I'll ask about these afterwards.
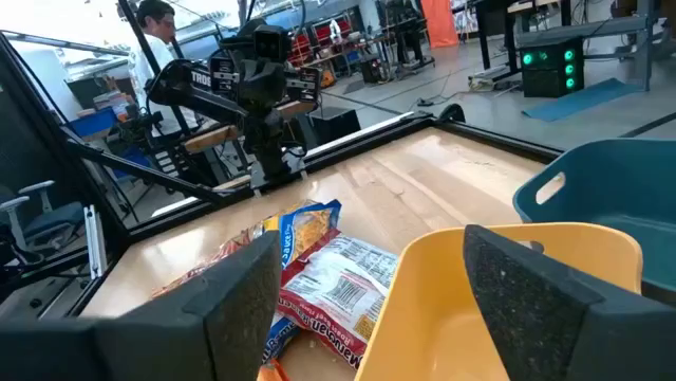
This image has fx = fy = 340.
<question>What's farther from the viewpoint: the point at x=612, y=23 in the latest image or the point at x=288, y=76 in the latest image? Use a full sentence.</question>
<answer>Between the point at x=612, y=23 in the latest image and the point at x=288, y=76 in the latest image, the greater distance from the camera belongs to the point at x=612, y=23 in the latest image.</answer>
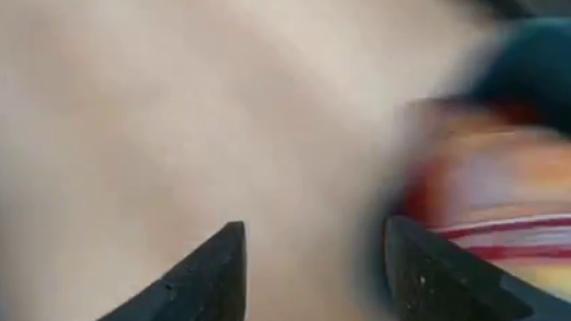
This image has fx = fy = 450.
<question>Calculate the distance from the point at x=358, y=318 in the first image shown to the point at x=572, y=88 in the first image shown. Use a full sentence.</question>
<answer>The estimated distance from the point at x=572, y=88 in the first image shown to the point at x=358, y=318 in the first image shown is 3694 millimeters.</answer>
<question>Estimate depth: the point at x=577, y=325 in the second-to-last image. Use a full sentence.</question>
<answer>From where the picture was taken, the point at x=577, y=325 in the second-to-last image is about 62 millimeters away.</answer>
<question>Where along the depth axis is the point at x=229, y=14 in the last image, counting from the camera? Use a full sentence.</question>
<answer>Measured from the camera, the point at x=229, y=14 in the last image is 273 millimeters away.</answer>
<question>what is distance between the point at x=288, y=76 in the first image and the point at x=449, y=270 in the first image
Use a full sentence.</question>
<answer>The actual distance between the point at x=288, y=76 in the first image and the point at x=449, y=270 in the first image is close to 432 millimeters.</answer>
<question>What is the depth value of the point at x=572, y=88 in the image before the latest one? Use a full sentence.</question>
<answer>The point at x=572, y=88 in the image before the latest one appears at a camera distance of 3115 millimeters.</answer>
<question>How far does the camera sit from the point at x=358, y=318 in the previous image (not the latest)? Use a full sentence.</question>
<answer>Relative to the camera, the point at x=358, y=318 in the previous image (not the latest) sits at a depth of 285 millimeters.</answer>
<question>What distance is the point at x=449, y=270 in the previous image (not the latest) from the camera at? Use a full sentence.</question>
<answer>The camera is separated from the point at x=449, y=270 in the previous image (not the latest) by 267 millimeters.</answer>
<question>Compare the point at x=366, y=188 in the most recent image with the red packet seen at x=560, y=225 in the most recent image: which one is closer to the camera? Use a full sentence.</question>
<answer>Looking at the point at x=366, y=188 in the most recent image and the red packet seen at x=560, y=225 in the most recent image, the camera sits closer to the red packet seen at x=560, y=225 in the most recent image.</answer>
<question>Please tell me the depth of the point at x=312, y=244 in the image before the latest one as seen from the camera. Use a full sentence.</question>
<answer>The range from the camera to the point at x=312, y=244 in the image before the latest one is 390 millimeters.</answer>
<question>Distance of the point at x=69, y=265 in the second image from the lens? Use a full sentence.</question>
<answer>The point at x=69, y=265 in the second image appears at a camera distance of 252 millimeters.</answer>
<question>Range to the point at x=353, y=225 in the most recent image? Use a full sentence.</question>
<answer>The distance from the camera to the point at x=353, y=225 in the most recent image comes out to 249 millimeters.</answer>
